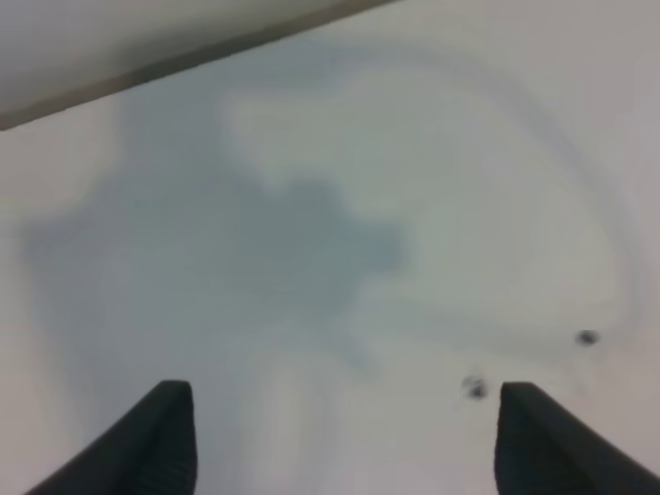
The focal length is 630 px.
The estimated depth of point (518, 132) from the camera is 33.7 centimetres.
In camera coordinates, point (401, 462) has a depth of 29.1 centimetres.
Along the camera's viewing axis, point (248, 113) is 35.2 centimetres out.
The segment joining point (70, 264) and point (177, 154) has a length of 8.1 centimetres.
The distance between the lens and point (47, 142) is 35.5 centimetres.
